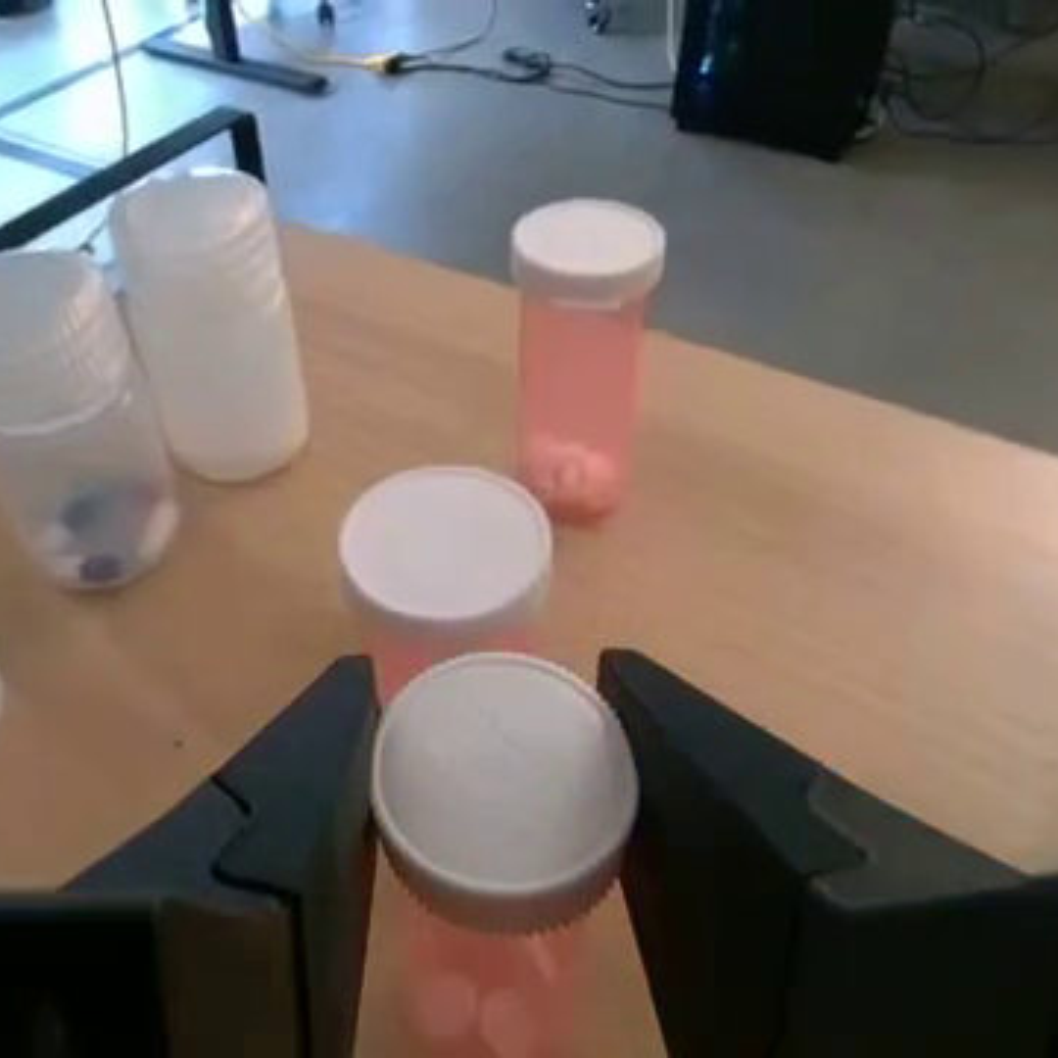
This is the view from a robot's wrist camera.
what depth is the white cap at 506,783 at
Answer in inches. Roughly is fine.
4 in
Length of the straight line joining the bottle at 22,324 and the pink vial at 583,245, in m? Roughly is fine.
0.10 m
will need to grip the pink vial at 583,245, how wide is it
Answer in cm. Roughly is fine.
2 cm
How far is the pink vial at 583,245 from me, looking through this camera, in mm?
163 mm
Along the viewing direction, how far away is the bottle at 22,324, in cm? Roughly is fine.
16 cm
